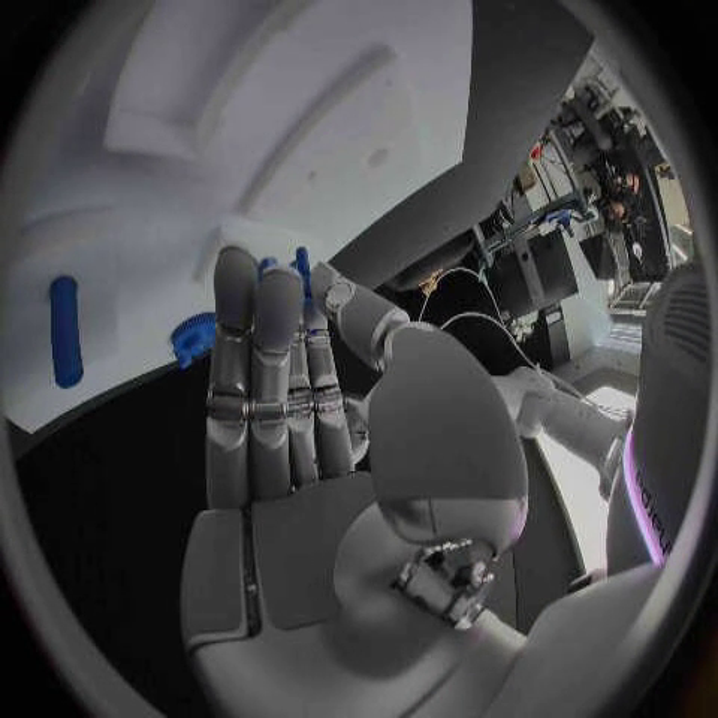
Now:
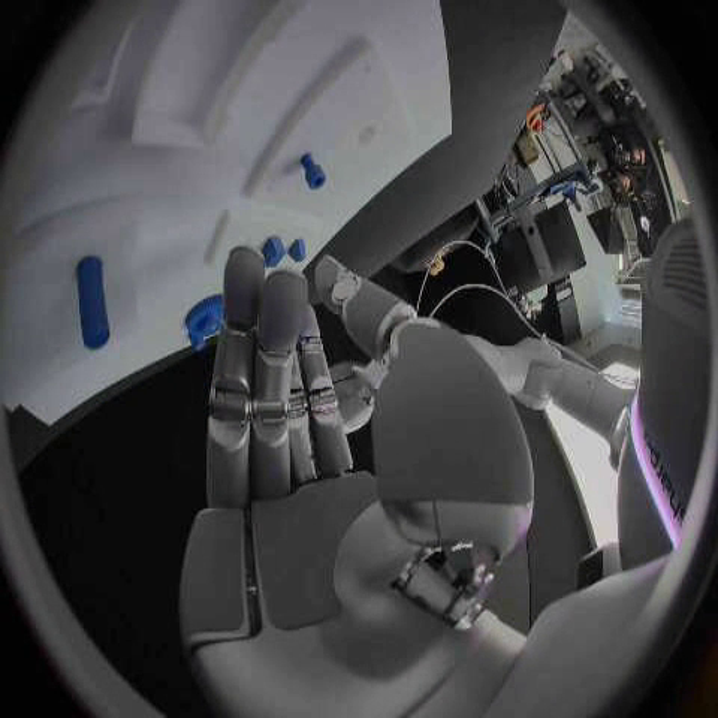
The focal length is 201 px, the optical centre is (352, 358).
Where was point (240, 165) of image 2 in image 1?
[235, 178]
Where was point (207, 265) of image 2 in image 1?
[195, 282]
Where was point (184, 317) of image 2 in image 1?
[170, 334]
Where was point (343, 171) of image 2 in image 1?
[348, 193]
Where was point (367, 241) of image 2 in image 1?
[365, 263]
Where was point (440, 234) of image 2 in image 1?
[436, 258]
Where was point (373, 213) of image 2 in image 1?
[373, 236]
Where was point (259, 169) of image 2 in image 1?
[257, 185]
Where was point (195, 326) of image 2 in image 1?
[182, 344]
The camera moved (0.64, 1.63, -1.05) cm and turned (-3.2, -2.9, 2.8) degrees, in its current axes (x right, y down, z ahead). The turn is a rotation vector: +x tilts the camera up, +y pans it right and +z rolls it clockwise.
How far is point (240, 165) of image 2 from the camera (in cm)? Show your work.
Same point in image 1: (235, 178)
Lens distortion: too large to triangulate
Estimated depth ≈ 9.0 cm
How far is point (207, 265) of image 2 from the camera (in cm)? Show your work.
Same point in image 1: (195, 282)
Lens distortion: too large to triangulate
Estimated depth ≈ 14.5 cm
